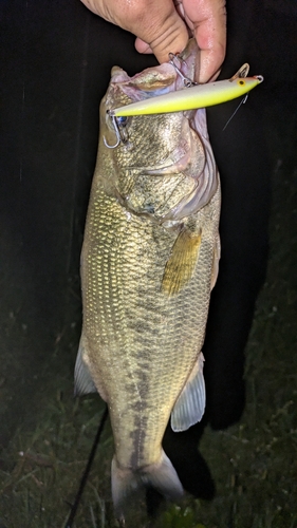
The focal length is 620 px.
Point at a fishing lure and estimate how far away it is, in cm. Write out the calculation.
Location: (184, 98)
Edge pixels: (112, 121), (260, 75)
Apparent size = √((260 - 112)² + (121 - 75)²) = 155 px
True size ≈ 12.0 cm
Depth = focal length · true size / apparent size = 620 · 12.0 / 155 = 48.0 cm
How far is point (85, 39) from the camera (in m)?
0.65
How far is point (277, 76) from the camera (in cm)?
65.2
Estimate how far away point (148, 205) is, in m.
0.53
